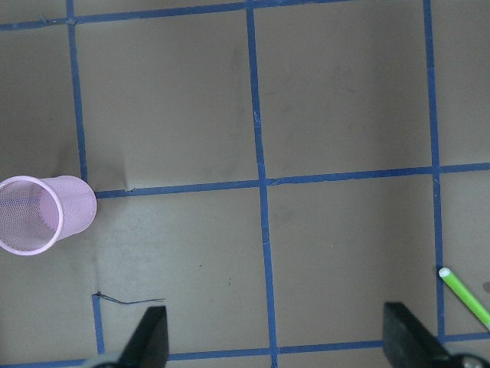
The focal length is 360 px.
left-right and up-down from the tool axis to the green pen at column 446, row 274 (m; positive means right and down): 0.26, 0.10
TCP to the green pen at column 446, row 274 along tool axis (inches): 12
